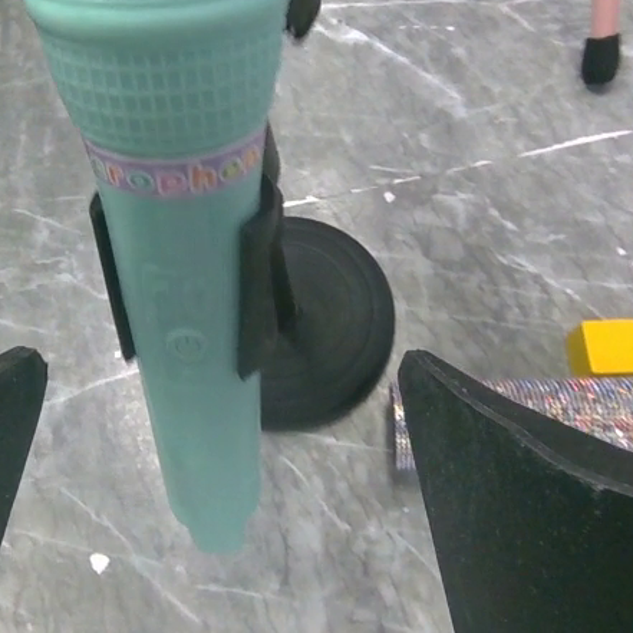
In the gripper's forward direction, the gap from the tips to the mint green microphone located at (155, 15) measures 8 mm.
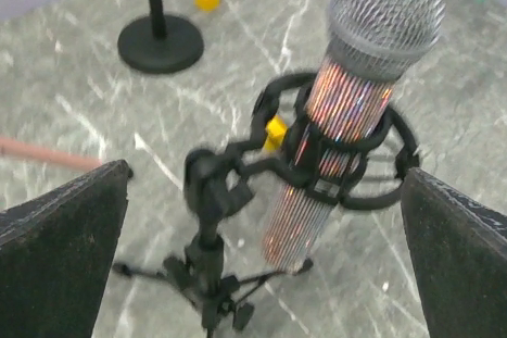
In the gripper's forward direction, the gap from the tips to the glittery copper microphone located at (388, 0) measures 85 mm.
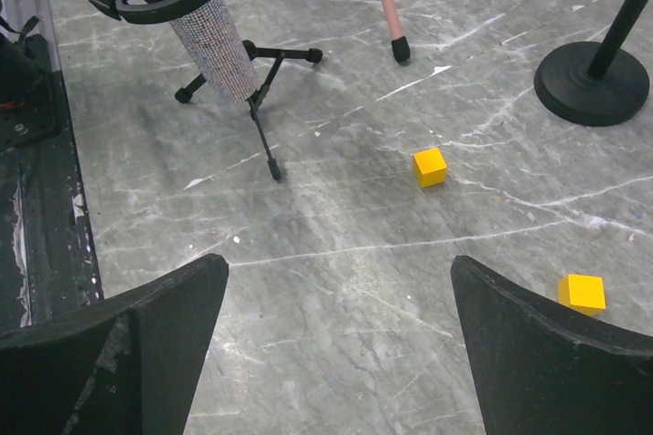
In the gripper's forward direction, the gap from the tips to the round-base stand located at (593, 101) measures 260 mm.
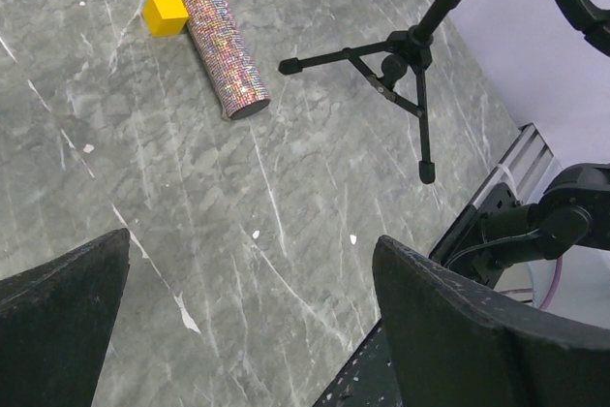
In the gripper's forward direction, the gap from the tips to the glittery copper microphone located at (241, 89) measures 197 mm.
